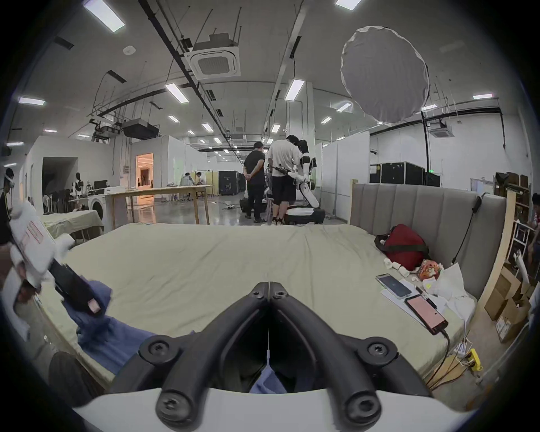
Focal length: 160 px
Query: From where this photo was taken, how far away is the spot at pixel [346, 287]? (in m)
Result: 0.44
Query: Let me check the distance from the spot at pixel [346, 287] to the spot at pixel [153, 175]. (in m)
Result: 8.03
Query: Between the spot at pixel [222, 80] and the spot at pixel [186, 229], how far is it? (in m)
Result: 6.56
